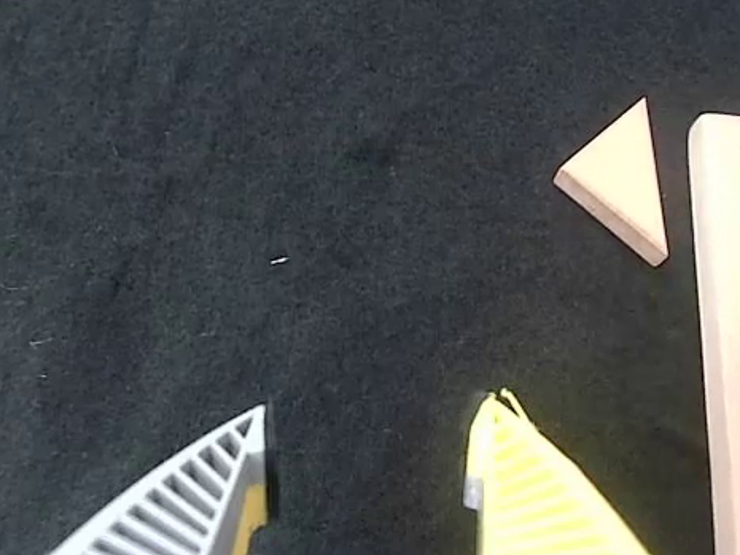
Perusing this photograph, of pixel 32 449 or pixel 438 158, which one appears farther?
pixel 438 158

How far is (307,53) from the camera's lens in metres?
0.21

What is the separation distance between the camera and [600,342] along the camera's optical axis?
0.18m

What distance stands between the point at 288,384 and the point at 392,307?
0.03 metres

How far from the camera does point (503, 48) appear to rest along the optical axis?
21.8 cm

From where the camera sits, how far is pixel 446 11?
0.22 meters

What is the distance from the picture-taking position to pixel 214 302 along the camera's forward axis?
0.18m

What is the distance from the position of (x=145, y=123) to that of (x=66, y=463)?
9.5cm

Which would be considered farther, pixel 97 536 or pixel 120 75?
pixel 120 75

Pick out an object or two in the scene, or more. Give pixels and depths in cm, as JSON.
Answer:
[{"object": "bare-wood triangle", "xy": [621, 182], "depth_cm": 19.7}, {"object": "tray", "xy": [718, 334], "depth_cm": 18.1}]

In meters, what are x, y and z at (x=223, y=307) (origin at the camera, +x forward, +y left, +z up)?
(0.181, 0.037, -0.008)

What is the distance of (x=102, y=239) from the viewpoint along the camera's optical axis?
18.7 centimetres

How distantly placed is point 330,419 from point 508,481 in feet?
0.23

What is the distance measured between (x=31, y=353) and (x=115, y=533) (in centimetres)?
9.7

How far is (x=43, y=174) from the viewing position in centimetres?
19.4

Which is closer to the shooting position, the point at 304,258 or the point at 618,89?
the point at 304,258

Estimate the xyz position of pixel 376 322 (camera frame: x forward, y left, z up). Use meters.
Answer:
(0.182, -0.002, -0.011)

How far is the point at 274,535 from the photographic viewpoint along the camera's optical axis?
0.16m
